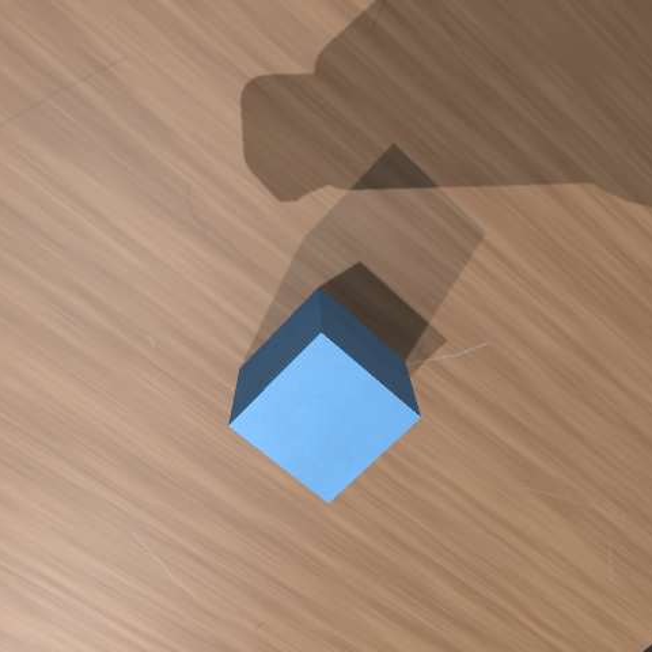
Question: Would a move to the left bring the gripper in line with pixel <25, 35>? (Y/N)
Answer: Y

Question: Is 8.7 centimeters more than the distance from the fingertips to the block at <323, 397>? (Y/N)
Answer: N

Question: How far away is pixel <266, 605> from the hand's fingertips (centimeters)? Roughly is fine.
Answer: 19 centimeters

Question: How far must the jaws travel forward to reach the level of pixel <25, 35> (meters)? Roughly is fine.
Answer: 0.15 meters

